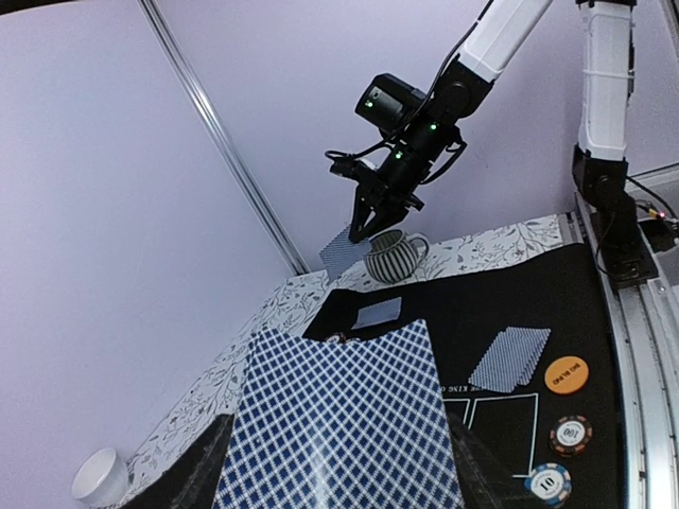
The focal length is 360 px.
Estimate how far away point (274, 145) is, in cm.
85.6
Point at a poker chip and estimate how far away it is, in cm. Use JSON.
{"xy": [571, 432], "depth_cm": 24.8}
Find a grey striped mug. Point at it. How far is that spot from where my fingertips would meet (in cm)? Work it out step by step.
Where the fingertips would meet: pixel (337, 432), depth ≈ 9.4 cm
Grey striped mug: pixel (395, 257), depth ≈ 65.5 cm
Forward = object depth - fingertip depth = 65.5 - 9.4 = 56.1 cm
Right of the fingertips ≈ 10.7 cm
Down from the fingertips ≈ -3.9 cm
Total distance = √(forward² + right² + down²) = √(56.1² + 10.7² + (-3.9)²) = 57.2 cm
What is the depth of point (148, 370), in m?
0.630
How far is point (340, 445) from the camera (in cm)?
8.3
